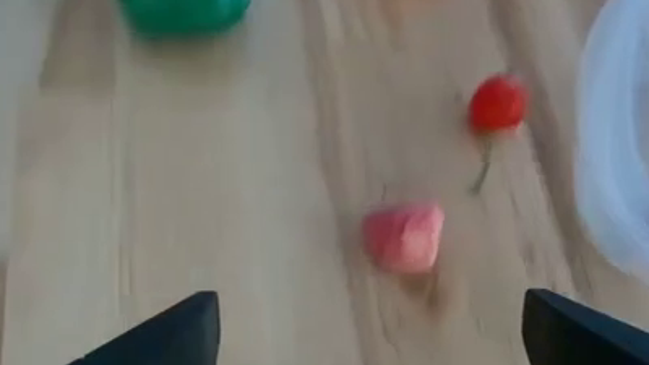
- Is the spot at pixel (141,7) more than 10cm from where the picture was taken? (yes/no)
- Yes
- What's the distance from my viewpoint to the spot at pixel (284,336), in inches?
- 7.6in
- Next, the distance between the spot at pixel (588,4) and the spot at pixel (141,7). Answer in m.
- 0.229m
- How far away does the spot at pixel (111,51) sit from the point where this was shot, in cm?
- 24.0cm
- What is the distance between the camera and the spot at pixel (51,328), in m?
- 0.184m
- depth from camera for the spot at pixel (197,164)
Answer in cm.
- 22.0cm
